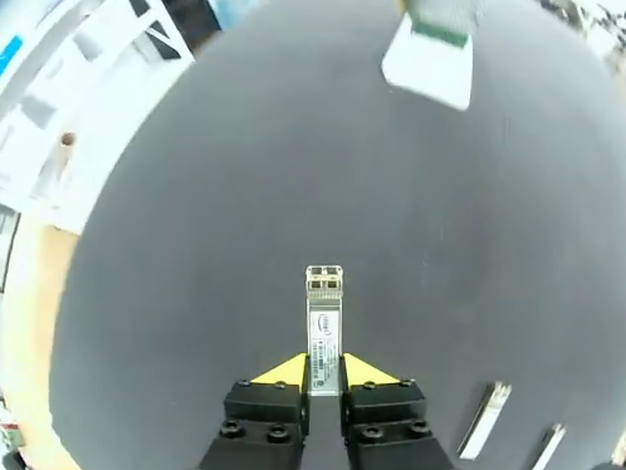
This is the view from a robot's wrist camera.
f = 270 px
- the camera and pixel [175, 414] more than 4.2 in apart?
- Yes
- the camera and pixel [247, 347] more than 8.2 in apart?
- No
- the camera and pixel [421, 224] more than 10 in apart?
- No
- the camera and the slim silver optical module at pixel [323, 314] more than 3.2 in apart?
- Yes
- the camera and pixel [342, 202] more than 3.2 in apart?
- Yes
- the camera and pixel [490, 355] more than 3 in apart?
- Yes
